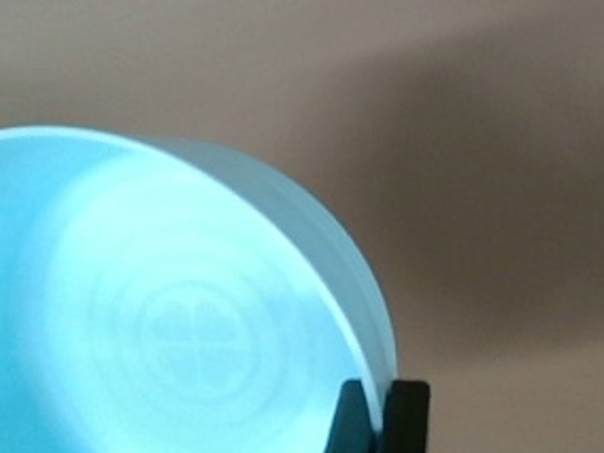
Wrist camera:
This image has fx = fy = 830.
**Question:** Camera-to-point (566, 445) range? (Unit: inches) A rough figure will do. Answer in JSON.
**Answer:** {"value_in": 13}

**Question:** With point (215, 394) as zero, what's the depth of point (392, 88)? (Unit: inches) A rough figure will do. Answer in JSON.
**Answer:** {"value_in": 3}

**Question:** Estimate the real-world distance between point (432, 292) and point (215, 394). (Unit: inches) A rough figure will do. Answer in JSON.
**Answer:** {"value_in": 5}

